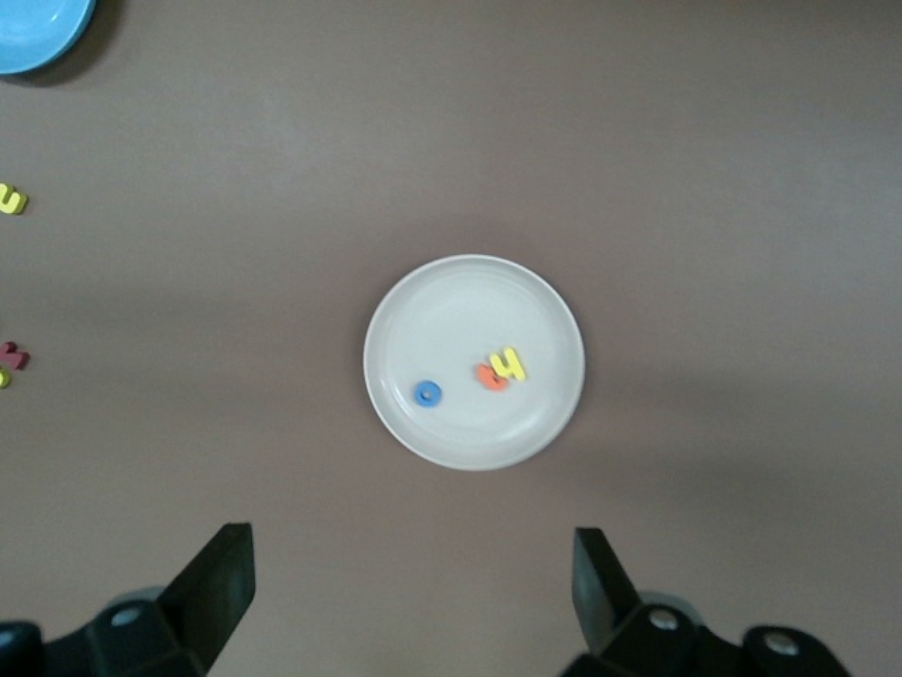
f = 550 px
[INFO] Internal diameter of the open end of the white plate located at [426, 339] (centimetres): 19.0 cm
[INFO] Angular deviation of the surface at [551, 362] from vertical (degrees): 73°
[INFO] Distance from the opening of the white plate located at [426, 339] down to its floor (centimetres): 1.9 cm
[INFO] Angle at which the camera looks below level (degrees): 78°
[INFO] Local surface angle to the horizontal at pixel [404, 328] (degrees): 14°
